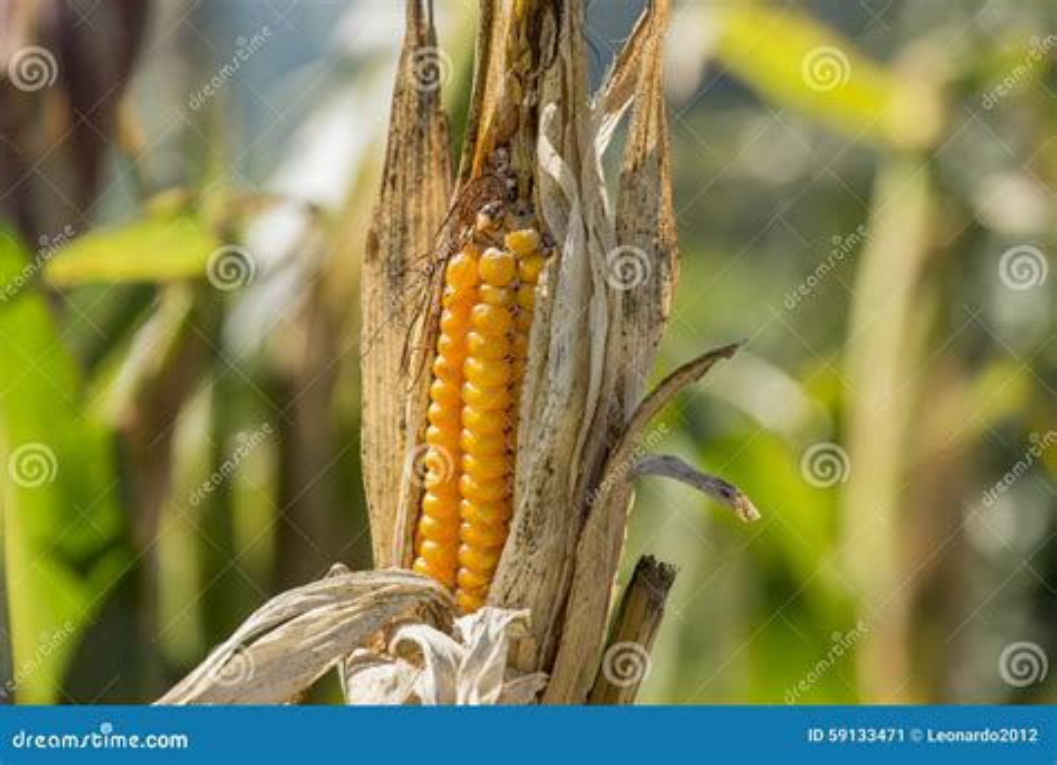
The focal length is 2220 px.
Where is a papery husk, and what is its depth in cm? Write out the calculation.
Position in the image: (311, 636)
Endpoints: (159, 703), (435, 583)
Apparent span = √((435 - 159)² + (703 - 583)²) = 301 px
Actual span ≈ 11.4 cm
Distance = focal length · actual span / apparent span = 2220 · 11.4 / 301 = 84.1 cm
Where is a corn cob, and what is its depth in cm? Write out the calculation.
Position in the image: (476, 404)
Endpoints: (462, 609), (498, 221)
Apparent span = √((498 - 462)² + (609 - 221)²) = 390 px
Actual span ≈ 14.9 cm
Distance = focal length · actual span / apparent span = 2220 · 14.9 / 390 = 84.8 cm
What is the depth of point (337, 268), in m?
1.249
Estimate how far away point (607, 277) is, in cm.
85.6
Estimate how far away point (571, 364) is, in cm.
84.3
